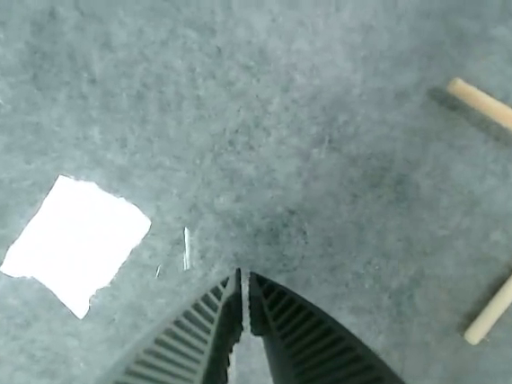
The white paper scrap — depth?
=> about 13.7 cm
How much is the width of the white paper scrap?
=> about 3.2 cm
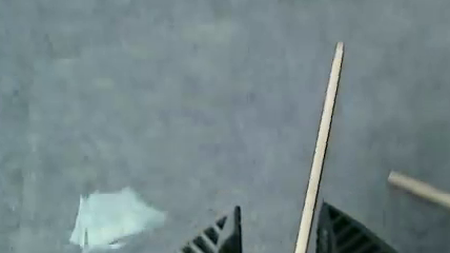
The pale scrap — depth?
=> about 28.8 cm
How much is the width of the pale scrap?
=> about 3.6 cm
